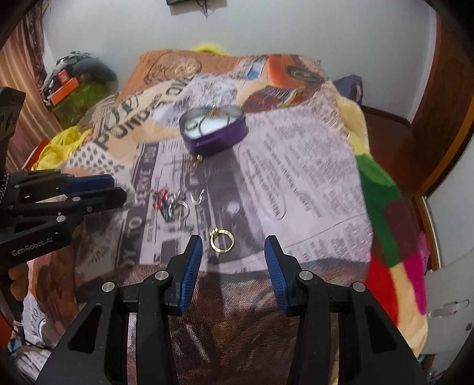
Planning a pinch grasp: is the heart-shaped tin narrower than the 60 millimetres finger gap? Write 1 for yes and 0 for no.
0
